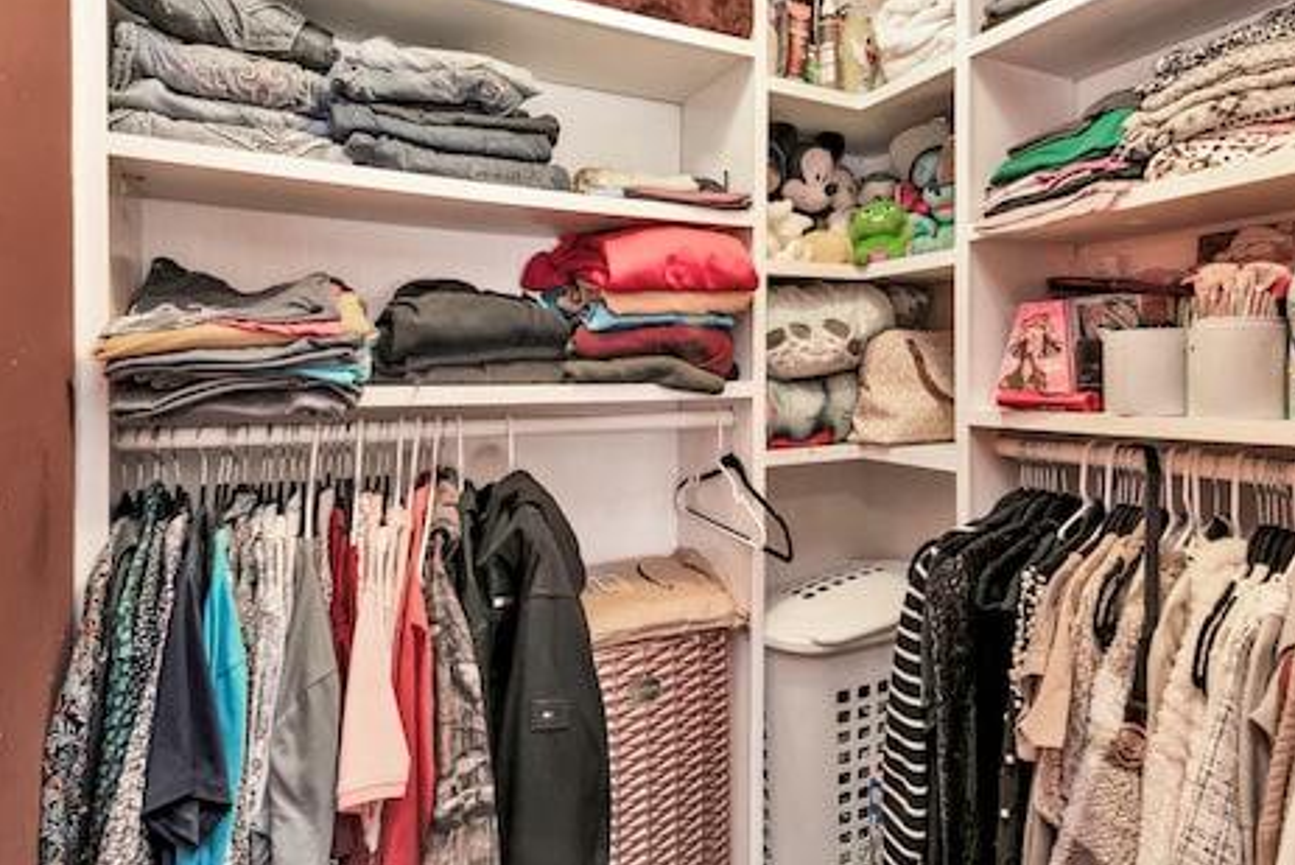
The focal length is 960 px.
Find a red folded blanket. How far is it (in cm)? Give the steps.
Position in the image: (644, 261)
Edge pixels: (527, 264), (753, 261)
Size in pixels = √((753 − 527)² + (264 − 261)²) = 226 px
Actual size ≈ 36.8 cm
Depth = focal length × actual size ÷ size in pixels = 960 × 36.8 ÷ 226 = 156.3 cm
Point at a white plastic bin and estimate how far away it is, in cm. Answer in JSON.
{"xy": [826, 737], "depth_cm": 175.8}
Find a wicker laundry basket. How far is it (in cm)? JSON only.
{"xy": [667, 748], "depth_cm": 161.7}
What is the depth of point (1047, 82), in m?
1.651
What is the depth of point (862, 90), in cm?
183.5
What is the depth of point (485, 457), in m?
1.674
